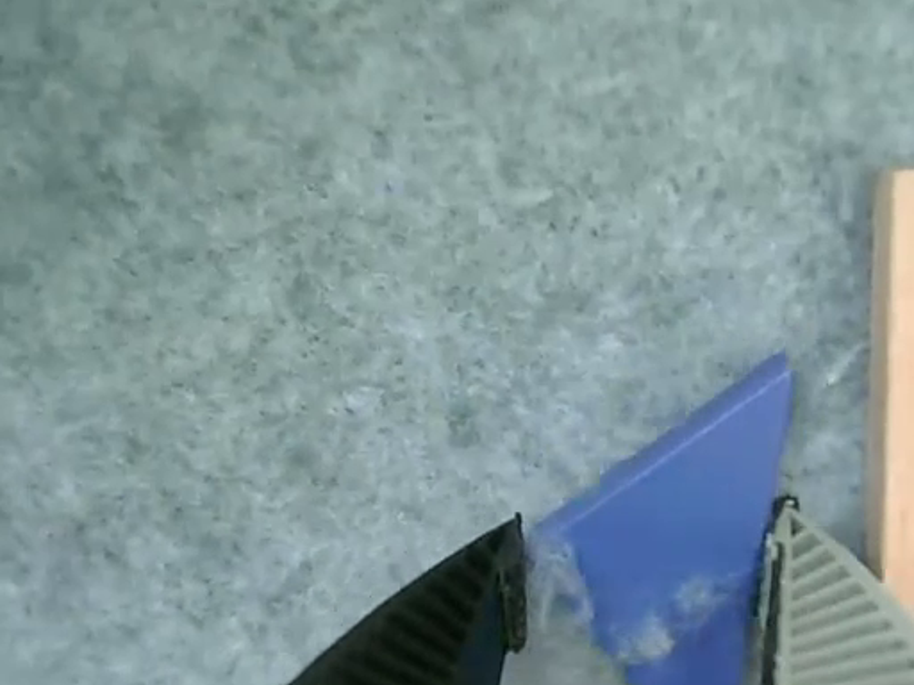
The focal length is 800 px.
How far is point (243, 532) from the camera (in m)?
0.13
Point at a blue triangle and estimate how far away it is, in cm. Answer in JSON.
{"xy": [664, 537], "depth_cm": 11.6}
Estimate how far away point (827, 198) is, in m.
0.11
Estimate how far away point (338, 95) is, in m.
0.11
